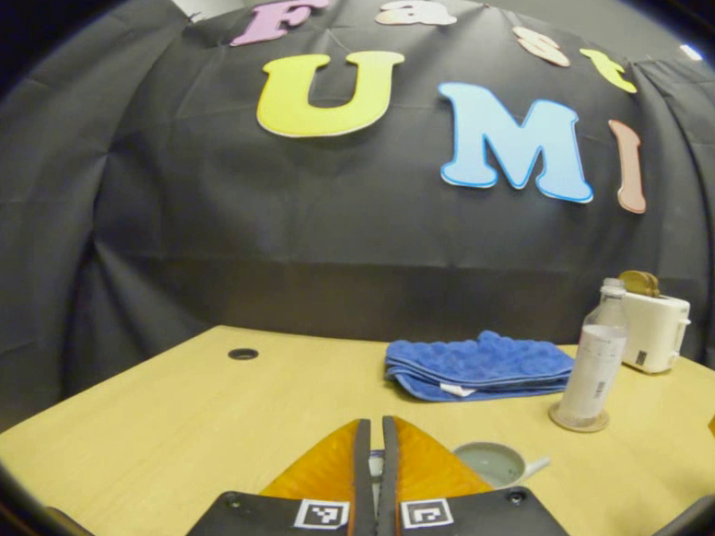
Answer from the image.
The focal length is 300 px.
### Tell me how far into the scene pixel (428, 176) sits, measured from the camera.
The depth of pixel (428, 176) is 23.2 inches.

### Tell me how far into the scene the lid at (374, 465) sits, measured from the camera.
The depth of the lid at (374, 465) is 3.4 inches.

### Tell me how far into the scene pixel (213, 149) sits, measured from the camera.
The depth of pixel (213, 149) is 23.5 inches.

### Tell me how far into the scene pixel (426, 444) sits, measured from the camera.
The depth of pixel (426, 444) is 3.9 inches.

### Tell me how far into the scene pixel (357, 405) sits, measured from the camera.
The depth of pixel (357, 405) is 14.1 inches.

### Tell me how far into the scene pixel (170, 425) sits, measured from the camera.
The depth of pixel (170, 425) is 9.7 inches.

